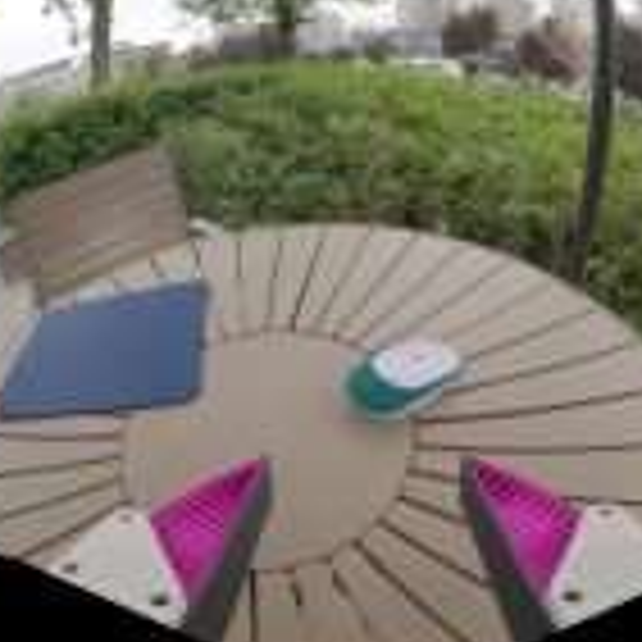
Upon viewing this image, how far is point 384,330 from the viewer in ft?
1.28

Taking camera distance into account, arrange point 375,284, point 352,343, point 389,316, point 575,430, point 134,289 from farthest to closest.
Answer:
1. point 134,289
2. point 375,284
3. point 389,316
4. point 352,343
5. point 575,430

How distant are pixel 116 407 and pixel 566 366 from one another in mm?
418

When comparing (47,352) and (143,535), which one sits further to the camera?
(47,352)

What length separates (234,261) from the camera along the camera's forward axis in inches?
21.17

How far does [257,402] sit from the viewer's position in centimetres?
32.6

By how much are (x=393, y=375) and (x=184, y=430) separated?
17.5cm

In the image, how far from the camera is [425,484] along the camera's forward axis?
0.816 ft

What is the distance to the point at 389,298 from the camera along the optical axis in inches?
17.23

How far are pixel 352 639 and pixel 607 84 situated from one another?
0.88 m

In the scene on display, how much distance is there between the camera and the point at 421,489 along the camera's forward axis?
0.809ft

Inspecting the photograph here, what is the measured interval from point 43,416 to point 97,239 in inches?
28.08

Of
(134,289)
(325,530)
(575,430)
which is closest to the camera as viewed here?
(325,530)

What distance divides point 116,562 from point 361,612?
165 mm

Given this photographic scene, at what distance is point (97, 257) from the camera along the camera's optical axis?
89.2cm

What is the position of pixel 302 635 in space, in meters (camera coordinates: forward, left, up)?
(0.172, 0.017, -0.177)

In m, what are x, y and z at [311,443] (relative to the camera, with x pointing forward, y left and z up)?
(0.289, 0.008, -0.091)

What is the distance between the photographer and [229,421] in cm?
31.1

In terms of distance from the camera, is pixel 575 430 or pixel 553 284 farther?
pixel 553 284

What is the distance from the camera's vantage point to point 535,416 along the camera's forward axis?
282mm

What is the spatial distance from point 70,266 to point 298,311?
749 millimetres

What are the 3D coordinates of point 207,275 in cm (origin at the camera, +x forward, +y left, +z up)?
(51.3, 15.2, 5.9)

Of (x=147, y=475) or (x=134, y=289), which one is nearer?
(x=147, y=475)
